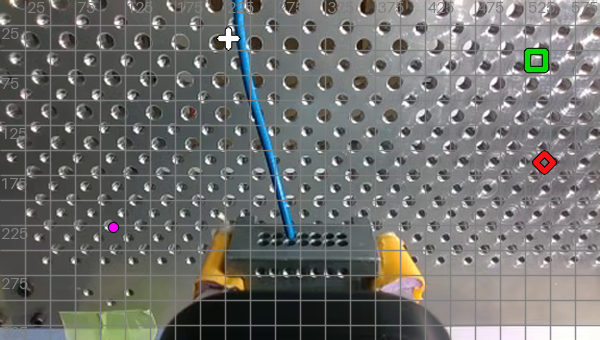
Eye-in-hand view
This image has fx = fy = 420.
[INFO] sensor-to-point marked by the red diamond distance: 28 cm
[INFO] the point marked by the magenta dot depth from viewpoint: 29 cm
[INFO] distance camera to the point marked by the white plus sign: 23 cm
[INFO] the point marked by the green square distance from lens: 24 cm
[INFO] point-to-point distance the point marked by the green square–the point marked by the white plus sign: 17 cm
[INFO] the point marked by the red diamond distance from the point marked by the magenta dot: 29 cm
